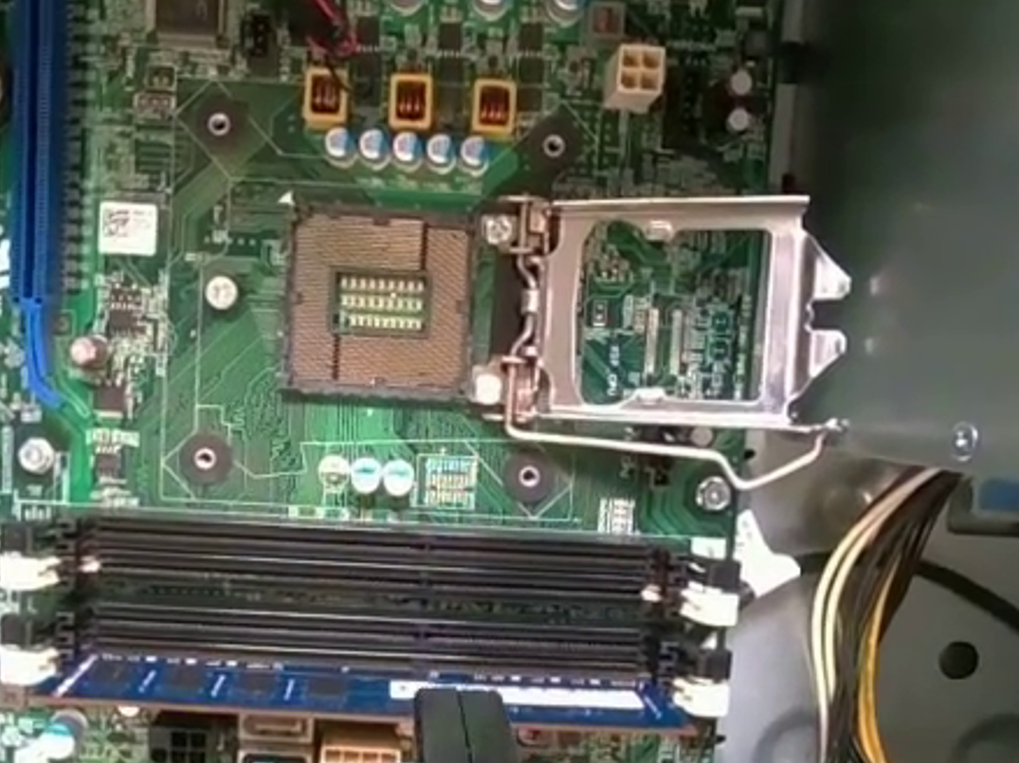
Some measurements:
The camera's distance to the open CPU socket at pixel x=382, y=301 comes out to 8.2 inches.
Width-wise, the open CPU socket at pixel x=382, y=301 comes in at 1.6 inches.
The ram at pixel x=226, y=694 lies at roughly 7.4 inches from the camera.
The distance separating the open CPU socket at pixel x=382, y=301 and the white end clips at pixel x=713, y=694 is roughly 4.5 inches.
